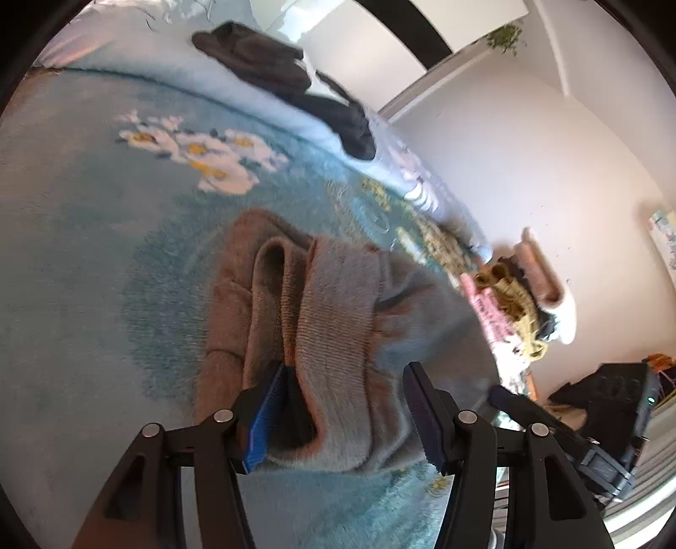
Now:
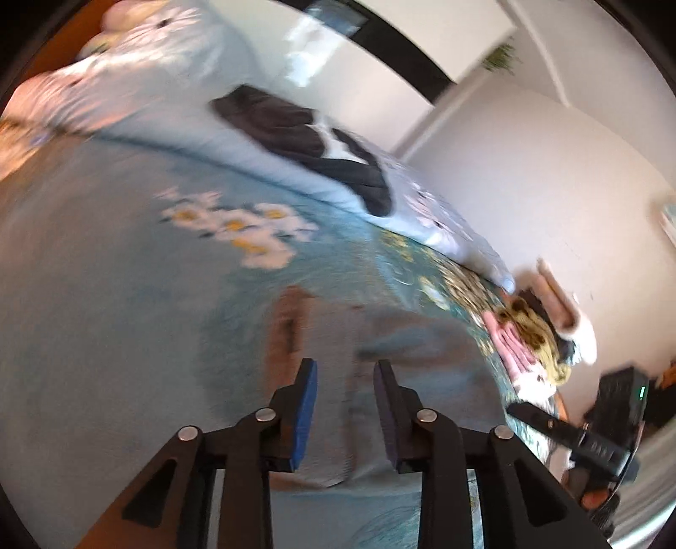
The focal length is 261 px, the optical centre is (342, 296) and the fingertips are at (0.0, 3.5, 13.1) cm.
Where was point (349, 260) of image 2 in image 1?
[321, 197]
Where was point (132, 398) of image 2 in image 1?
[48, 337]
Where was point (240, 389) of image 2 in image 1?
[171, 328]
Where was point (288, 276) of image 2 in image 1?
[248, 203]
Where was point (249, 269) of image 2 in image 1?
[204, 192]
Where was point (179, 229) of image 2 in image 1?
[135, 150]
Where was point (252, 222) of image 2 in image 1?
[216, 147]
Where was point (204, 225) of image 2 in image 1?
[163, 147]
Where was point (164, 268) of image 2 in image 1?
[108, 188]
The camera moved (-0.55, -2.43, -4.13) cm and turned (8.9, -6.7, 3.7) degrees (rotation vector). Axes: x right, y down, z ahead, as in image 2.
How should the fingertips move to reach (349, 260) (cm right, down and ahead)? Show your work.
Same point in image 1: (321, 197)
Lens distortion: too large to triangulate
Depth ≈ 38.0 cm
Right of the camera = (x − centre x) × depth ÷ focal length = (349 − 342) × 38.0 ÷ 261 = 1.0 cm
Down from the camera = (y − centre y) × depth ÷ focal length = (260 − 296) × 38.0 ÷ 261 = -5.2 cm
Offset = (right, down, depth) − fingertips = (1.0, -5.2, 38.0) − (0.0, 3.5, 13.1) = (1.0, -8.7, 24.9) cm
If I closed now, would that point be between the fingertips? no
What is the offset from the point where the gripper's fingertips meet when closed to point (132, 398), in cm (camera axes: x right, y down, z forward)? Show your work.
Same point in image 1: (48, 337)
Lens distortion: too large to triangulate
Depth ≈ 11.9 cm
Right of the camera ≈ -13.7 cm
Down from the camera ≈ 6.6 cm
Offset = (right, down, depth) − fingertips = (-13.7, 6.6, 11.9) − (0.0, 3.5, 13.1) = (-13.7, 3.1, -1.2) cm
If I closed now, would that point be between the fingertips? no
